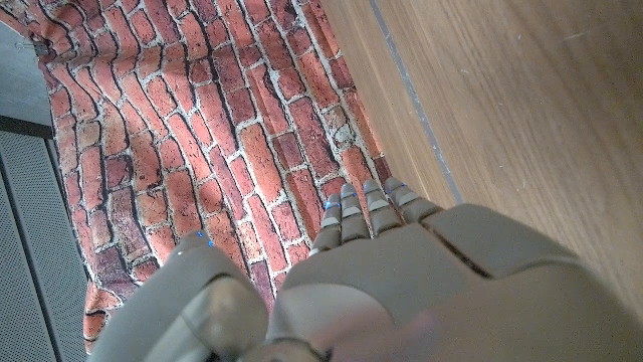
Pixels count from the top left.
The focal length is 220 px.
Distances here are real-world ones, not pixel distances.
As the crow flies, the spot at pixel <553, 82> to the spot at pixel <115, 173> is 844 millimetres.
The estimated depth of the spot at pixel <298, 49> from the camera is 627 millimetres.
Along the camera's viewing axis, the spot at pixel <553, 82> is 133 millimetres out.
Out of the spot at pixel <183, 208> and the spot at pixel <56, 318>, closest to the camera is the spot at pixel <183, 208>.
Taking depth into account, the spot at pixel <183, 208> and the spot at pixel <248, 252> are 204 millimetres apart.
